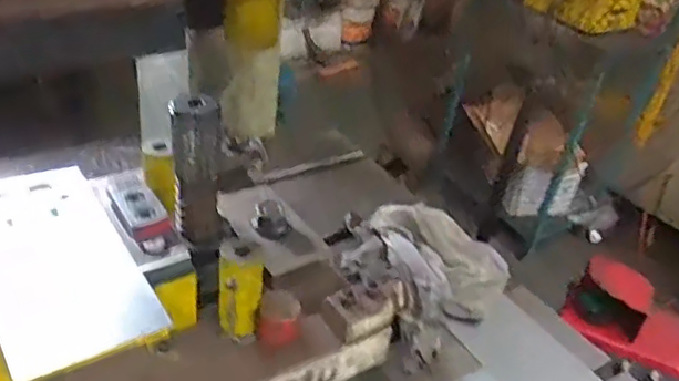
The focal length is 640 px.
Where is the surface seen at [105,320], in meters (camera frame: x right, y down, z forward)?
(-0.193, 0.107, 0.524)

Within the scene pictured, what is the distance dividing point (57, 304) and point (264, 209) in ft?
0.860

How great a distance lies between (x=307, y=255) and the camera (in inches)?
28.65

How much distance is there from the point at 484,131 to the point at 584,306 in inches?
54.11

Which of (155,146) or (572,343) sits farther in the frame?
(572,343)

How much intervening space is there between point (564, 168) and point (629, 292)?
4.412ft

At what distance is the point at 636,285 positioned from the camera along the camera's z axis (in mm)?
1246

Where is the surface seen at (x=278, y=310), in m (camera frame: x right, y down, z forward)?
(-0.060, 0.118, 0.628)

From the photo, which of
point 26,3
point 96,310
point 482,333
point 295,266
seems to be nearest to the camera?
point 26,3

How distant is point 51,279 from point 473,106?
7.320 ft

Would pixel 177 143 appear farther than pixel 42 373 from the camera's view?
Yes

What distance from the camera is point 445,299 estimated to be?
84.1 centimetres

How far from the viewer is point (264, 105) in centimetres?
119.8

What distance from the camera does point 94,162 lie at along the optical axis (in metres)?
1.481

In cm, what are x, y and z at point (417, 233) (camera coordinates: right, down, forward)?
(11.5, 6.3, 94.7)

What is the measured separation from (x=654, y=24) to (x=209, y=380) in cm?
244.0

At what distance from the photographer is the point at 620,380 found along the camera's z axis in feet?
2.672

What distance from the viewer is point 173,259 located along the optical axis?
589 millimetres

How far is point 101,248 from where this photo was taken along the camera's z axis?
59.0 cm

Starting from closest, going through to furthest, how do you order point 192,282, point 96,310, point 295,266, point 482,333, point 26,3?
point 26,3 → point 96,310 → point 192,282 → point 295,266 → point 482,333

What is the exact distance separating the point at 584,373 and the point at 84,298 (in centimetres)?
60.9

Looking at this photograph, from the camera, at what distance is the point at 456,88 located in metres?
2.750

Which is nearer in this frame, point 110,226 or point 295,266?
point 110,226
